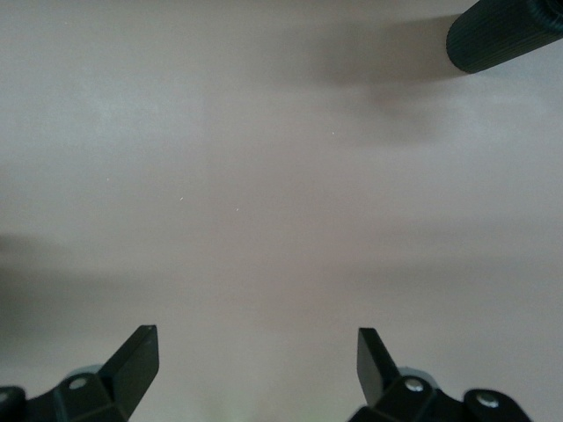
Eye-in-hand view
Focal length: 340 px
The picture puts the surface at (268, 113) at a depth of 568 millimeters.
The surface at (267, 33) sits 546 millimeters from the camera.
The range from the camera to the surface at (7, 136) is 569 millimeters.
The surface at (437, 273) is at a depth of 619 millimeters.
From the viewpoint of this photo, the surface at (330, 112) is 568 millimeters away.
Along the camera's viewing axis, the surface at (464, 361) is 650 millimeters out.
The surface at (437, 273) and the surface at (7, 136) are 787 millimeters apart.
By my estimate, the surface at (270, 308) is 627 millimeters from the camera.
